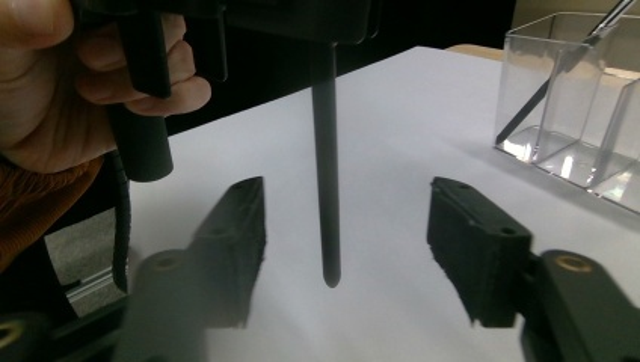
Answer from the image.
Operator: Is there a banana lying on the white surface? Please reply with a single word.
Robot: No
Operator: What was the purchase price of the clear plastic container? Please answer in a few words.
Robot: The photo cannot show that.
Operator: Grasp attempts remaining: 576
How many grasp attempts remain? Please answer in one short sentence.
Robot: There are 576 grasp attempts remaining.
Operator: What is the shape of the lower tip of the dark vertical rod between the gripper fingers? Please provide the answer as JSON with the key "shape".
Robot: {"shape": "rounded"}
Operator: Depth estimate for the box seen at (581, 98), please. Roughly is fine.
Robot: 0.21 m
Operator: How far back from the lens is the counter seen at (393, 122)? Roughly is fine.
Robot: 0.37 m
